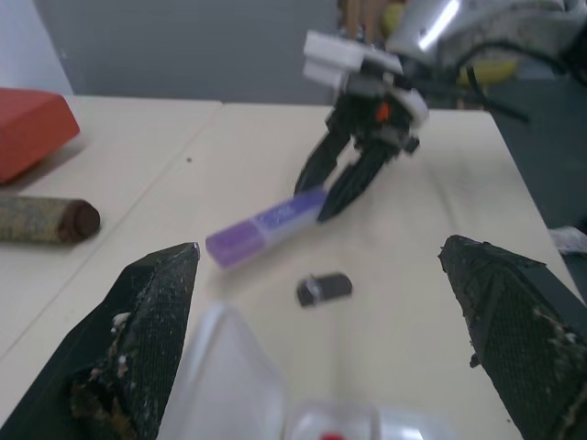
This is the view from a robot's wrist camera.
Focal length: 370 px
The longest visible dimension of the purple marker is 10.1 centimeters.
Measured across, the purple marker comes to 2.6 centimeters.
